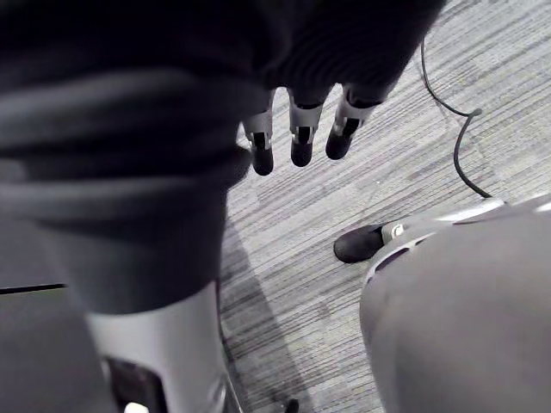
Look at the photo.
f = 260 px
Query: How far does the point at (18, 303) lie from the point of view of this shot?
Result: 23.4 cm.
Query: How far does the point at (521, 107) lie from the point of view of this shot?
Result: 53.0 cm.
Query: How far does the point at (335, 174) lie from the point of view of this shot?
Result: 65.0 cm.
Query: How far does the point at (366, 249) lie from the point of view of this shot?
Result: 56.3 cm.
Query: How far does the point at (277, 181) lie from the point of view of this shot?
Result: 70.8 cm.
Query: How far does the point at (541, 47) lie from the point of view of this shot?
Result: 52.6 cm.
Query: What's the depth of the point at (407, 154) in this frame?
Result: 59.7 cm.
